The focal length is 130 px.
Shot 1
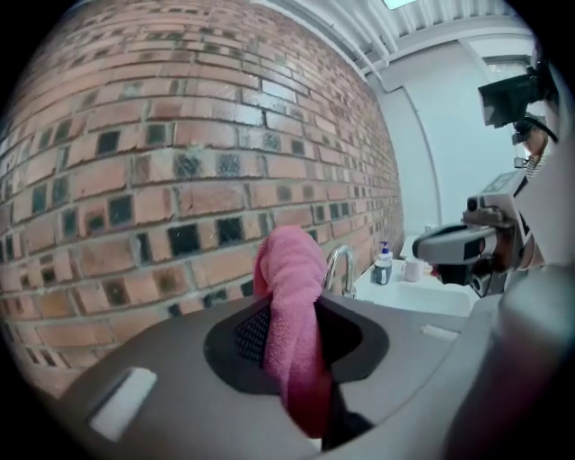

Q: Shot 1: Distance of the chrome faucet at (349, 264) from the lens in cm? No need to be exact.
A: 34 centimeters
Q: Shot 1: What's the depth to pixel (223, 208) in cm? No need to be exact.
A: 23 centimeters
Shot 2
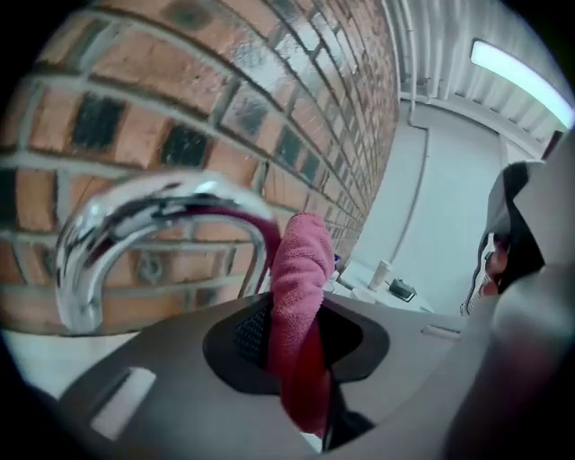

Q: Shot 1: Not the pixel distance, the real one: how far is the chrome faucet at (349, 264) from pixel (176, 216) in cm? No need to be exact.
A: 39 centimeters
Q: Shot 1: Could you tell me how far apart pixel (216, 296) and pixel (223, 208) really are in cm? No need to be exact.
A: 16 centimeters
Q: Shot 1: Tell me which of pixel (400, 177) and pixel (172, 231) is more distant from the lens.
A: Pixel (400, 177)
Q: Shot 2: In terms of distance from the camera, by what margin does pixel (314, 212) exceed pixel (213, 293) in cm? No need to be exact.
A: 13 centimeters
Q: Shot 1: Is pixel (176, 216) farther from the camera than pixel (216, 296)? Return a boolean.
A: False
